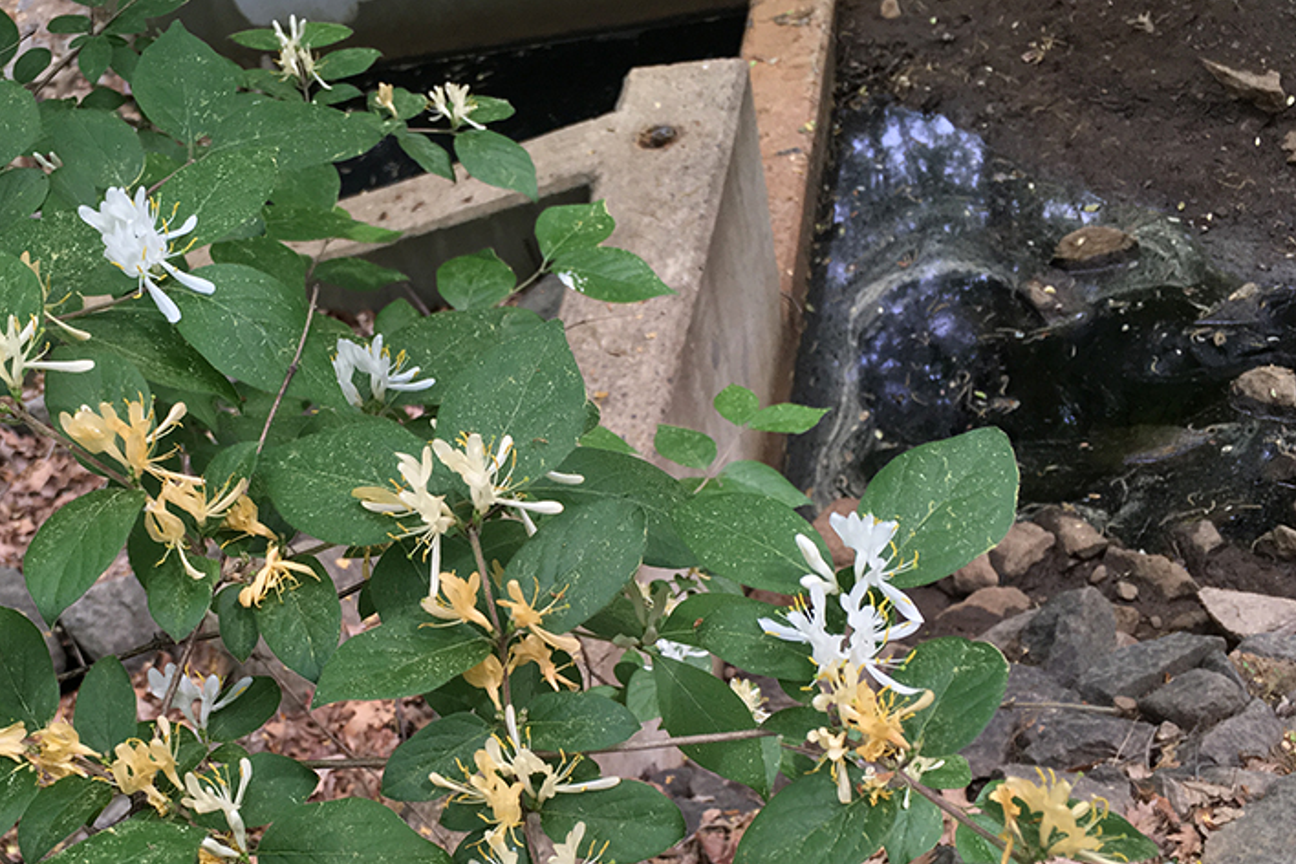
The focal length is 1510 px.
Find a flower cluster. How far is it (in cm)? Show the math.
Location: (857, 658)
Opposite edges: (842, 515), (872, 797)
Size in the image = √((872 − 842)² + (797 − 515)²) = 284 px
Physical size ≈ 8.1 cm
Distance from the camera = focal length × physical size ÷ size in the image = 1510 × 8.1 ÷ 284 = 43.1 cm
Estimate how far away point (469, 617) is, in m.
0.437
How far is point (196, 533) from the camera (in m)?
0.478
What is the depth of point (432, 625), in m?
0.449
